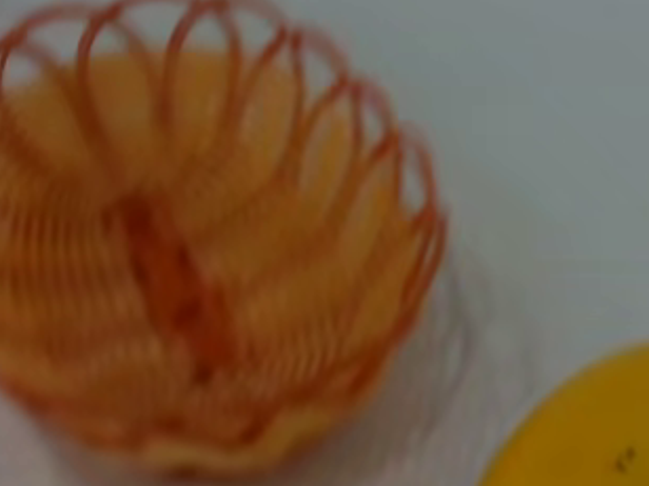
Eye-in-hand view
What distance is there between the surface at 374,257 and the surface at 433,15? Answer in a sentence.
The surface at 374,257 and the surface at 433,15 are 16.8 cm apart.
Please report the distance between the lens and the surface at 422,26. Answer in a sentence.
The distance between the camera and the surface at 422,26 comes out to 46.0 cm.
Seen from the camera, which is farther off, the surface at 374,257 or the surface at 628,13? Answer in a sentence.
Between the surface at 374,257 and the surface at 628,13, the object deeper in the scene is the surface at 628,13.
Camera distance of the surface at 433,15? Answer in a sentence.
The distance between the camera and the surface at 433,15 comes out to 46.6 cm.
